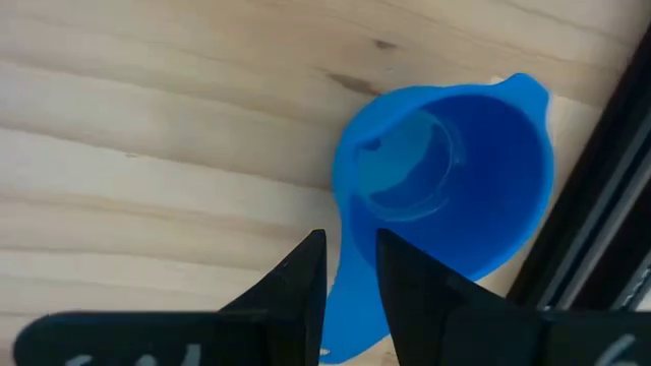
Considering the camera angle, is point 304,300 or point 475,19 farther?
point 475,19

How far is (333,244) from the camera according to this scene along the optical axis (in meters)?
0.18

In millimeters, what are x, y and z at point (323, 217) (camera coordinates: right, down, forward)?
(1, 17, 169)

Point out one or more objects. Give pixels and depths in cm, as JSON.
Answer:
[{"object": "blue measuring cup", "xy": [447, 178], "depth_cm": 16.9}]

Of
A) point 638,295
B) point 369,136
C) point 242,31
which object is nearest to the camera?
point 369,136

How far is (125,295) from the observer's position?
0.541 ft

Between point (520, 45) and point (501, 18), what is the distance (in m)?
0.02

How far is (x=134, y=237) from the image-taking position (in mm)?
155

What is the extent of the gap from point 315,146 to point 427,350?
105 mm

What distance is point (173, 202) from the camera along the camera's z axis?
0.15 m

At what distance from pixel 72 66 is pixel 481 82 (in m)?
0.18

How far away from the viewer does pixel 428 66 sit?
151mm

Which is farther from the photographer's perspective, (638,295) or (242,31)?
(638,295)

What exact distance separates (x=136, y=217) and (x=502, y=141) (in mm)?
165

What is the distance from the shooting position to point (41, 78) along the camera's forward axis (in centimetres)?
12.6

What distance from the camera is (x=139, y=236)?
15.5cm

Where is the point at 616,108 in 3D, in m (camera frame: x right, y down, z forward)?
(0.156, -0.040, 0.171)

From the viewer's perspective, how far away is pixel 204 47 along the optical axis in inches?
5.20
